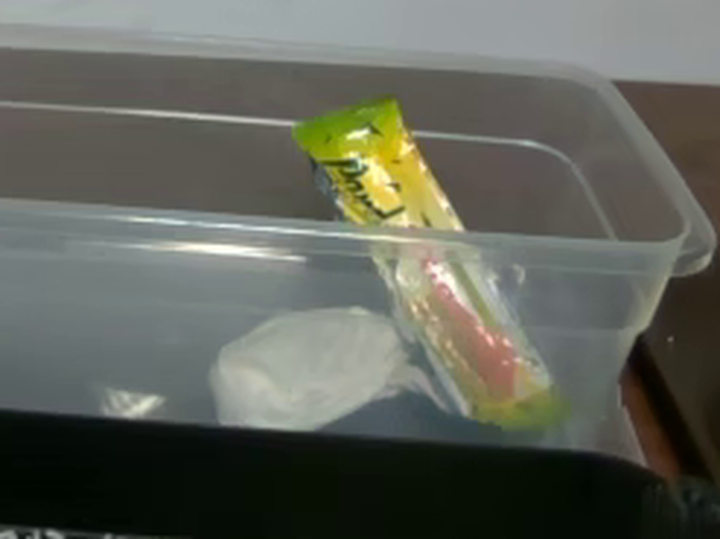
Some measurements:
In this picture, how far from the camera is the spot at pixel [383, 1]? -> Around 23.2 in
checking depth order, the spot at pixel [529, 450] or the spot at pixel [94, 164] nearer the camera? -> The spot at pixel [529, 450]
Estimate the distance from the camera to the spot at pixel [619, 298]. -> Around 11.4 in
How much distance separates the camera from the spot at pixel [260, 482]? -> Around 11.1 in
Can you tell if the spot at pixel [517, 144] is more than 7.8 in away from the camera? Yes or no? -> Yes
